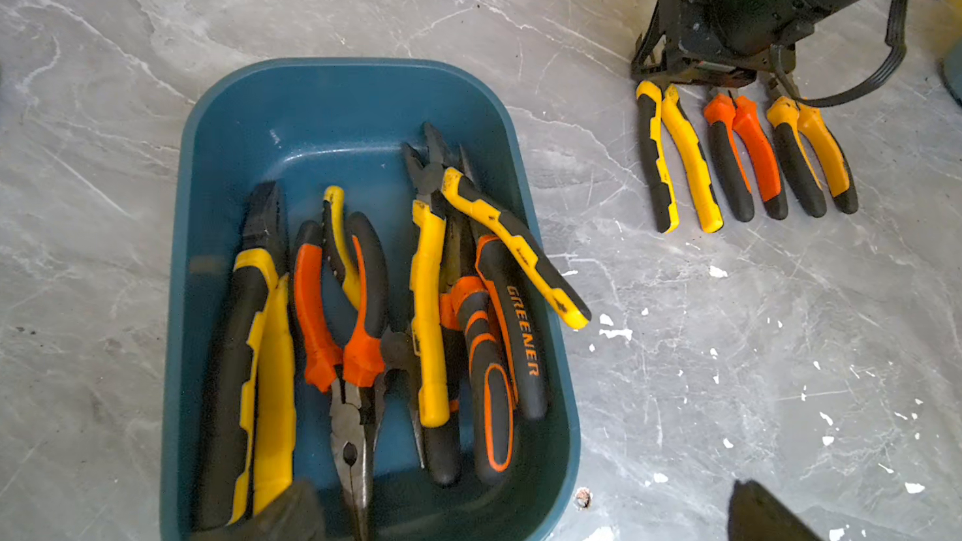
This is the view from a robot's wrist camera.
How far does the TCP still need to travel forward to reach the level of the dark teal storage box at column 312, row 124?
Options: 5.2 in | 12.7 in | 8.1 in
8.1 in
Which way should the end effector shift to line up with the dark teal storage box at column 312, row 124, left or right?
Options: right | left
left
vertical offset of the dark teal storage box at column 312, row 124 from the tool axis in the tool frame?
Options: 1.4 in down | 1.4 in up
1.4 in up
